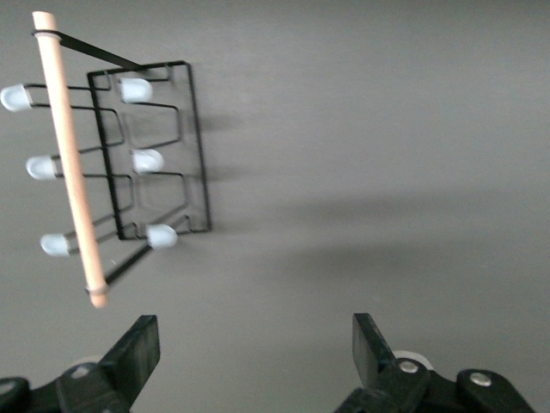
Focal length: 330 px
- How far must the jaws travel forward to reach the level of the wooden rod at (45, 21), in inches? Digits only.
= 4.4
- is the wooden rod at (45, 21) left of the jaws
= Yep.
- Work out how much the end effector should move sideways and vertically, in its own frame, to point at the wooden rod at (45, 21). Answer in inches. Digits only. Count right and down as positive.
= [-6.7, -7.9]
